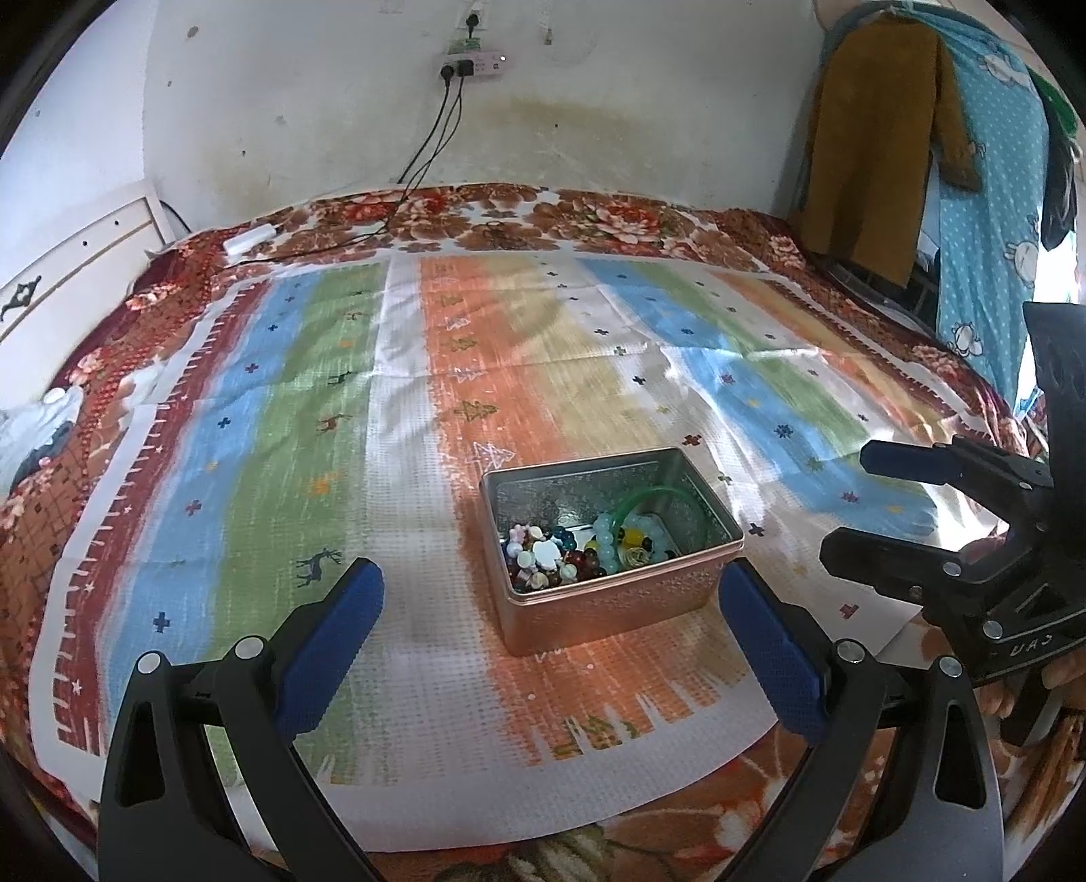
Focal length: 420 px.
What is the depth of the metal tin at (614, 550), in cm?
26.3
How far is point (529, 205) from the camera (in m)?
0.941
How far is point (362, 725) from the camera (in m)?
0.169
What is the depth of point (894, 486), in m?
0.348
